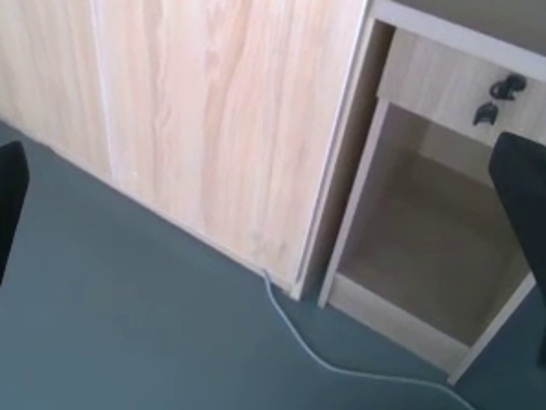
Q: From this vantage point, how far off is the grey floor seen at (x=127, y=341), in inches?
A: It's 41.1in away.
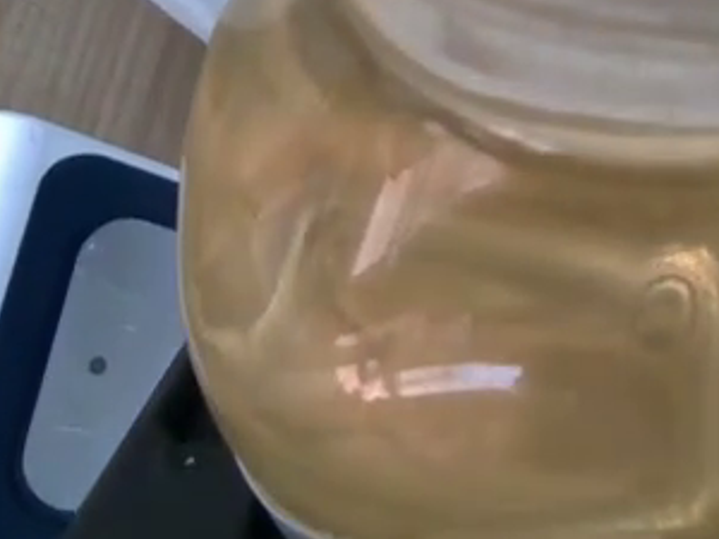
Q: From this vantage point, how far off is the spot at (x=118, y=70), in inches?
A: It's 9.0in away.
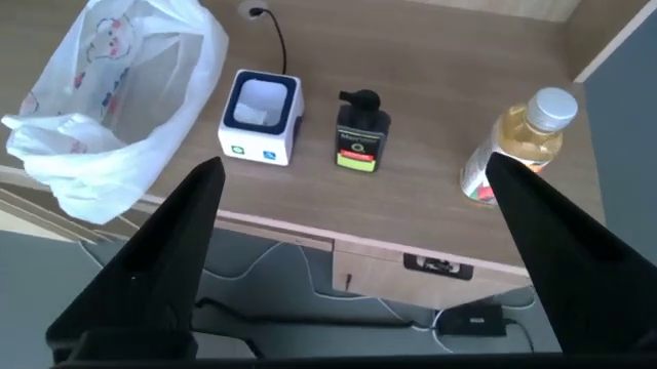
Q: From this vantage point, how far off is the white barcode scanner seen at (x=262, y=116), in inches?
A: It's 17.0in away.
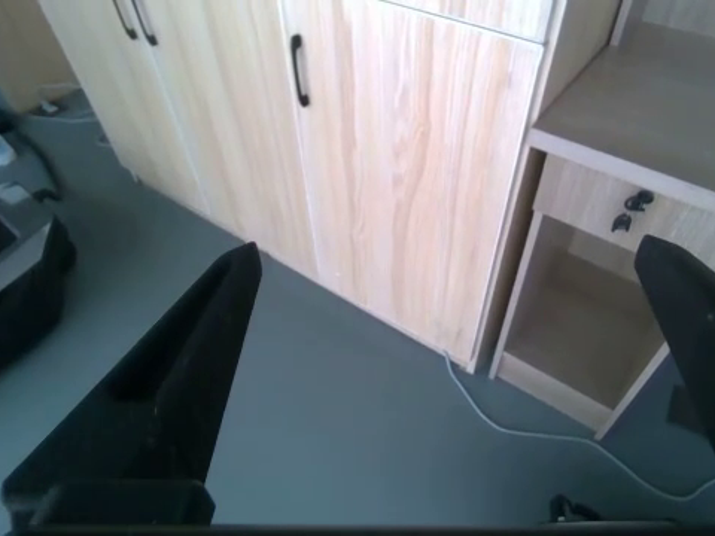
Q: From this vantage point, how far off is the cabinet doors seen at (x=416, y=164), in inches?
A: It's 30.9in away.
